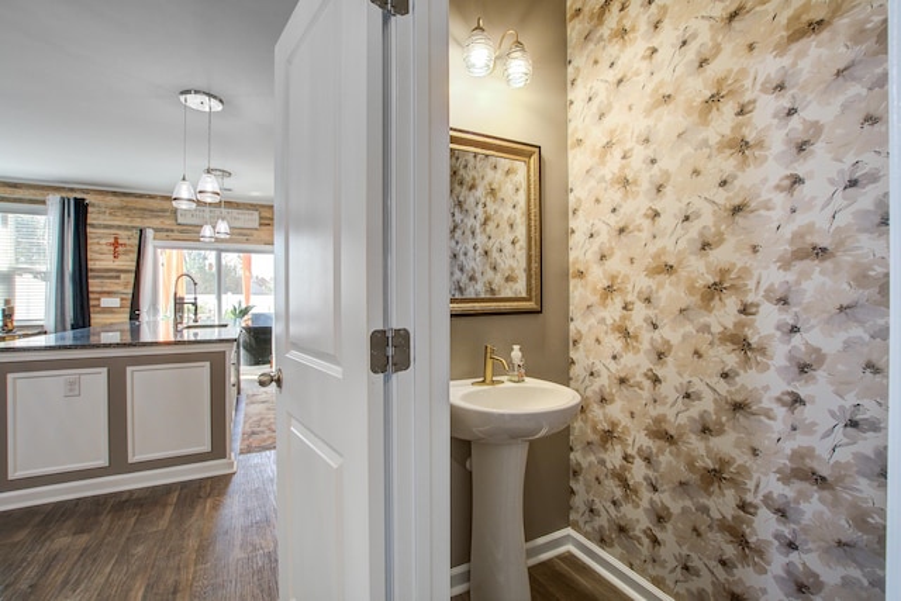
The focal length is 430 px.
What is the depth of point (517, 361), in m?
1.693
